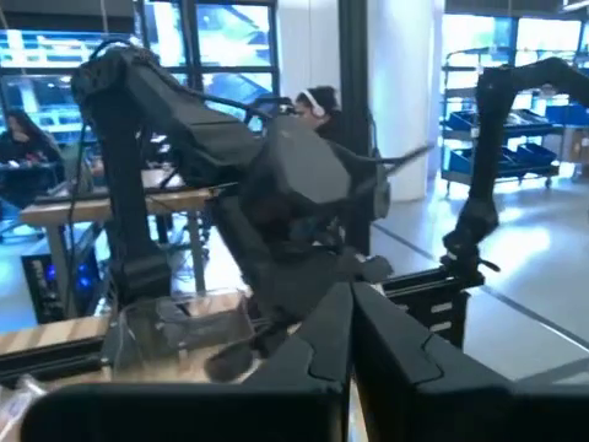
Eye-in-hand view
Need the camera-distance difference: point (147, 376) minus point (290, 317). In metres, please. 0.27
